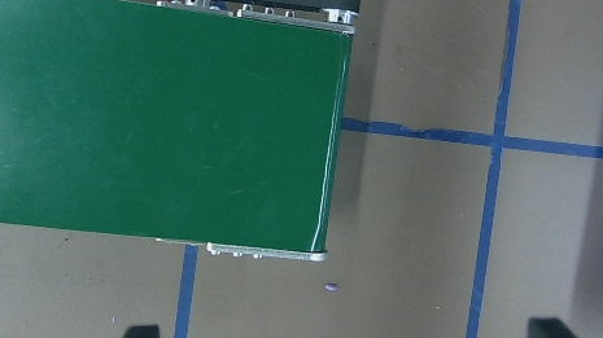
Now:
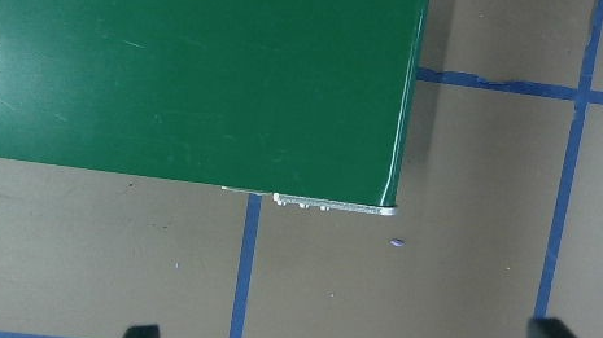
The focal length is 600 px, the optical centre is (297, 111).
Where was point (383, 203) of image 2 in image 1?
[313, 249]
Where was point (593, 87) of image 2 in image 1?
[506, 133]
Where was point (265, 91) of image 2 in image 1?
[197, 144]
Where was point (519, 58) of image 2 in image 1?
[438, 108]
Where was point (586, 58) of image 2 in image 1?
[499, 107]
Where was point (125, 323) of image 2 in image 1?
out of view
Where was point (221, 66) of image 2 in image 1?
[154, 122]
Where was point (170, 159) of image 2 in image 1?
[105, 213]
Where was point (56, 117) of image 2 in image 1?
out of view
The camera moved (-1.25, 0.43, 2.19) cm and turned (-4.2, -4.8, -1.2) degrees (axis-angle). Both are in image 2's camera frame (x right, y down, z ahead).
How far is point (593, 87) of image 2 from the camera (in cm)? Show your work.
Match in image 1: (506, 133)
Lens distortion: small
Corrected for the turn = (506, 133) rotated by (4.2, 4.8, 1.2) degrees = (564, 94)
Parallax in x = 564 − 593 = -29 px
Pixels from centre = 564 − 297 = 267 px
Depth = (focal length × move right − pixels from centre × move ahead) ÷ parallax = (600 × (-1.25) − 267 × 2.19) ÷ (-29) = (-750 − 584.73) ÷ (-29) = -1334.73 ÷ (-29) = 46.0 cm
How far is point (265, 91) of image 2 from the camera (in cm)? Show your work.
Match in image 1: (197, 144)
Lens distortion: small
Corrected for the turn = (197, 144) rotated by (4.2, 4.8, 1.2) degrees = (248, 98)
Parallax in x = 248 − 265 = -17 px
Pixels from centre = 248 − 297 = -49 px
Depth = (focal length × move right − pixels from centre × move ahead) ÷ parallax = (600 × (-1.25) − (-49) × 2.19) ÷ (-17) = (-750 − (-107.31)) ÷ (-17) = -642.69 ÷ (-17) = 37.8 cm
